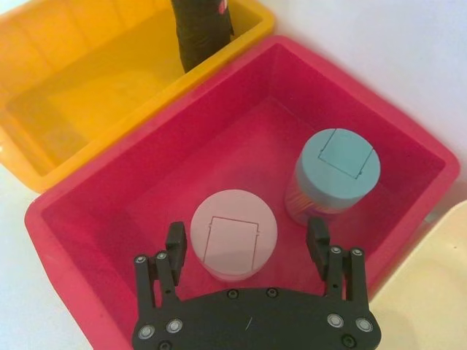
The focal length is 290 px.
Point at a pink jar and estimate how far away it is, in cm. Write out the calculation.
Pixel: (233, 235)
Opposite edges: (204, 266), (262, 200)
Size in pixels = √((262 - 204)² + (266 - 200)²) = 88 px
Real size ≈ 4.9 cm
Depth = focal length × real size / size in pixels = 290 × 4.9 / 88 = 16.1 cm
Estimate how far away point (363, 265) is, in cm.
13.9
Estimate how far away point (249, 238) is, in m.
0.158
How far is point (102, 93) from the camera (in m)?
0.300
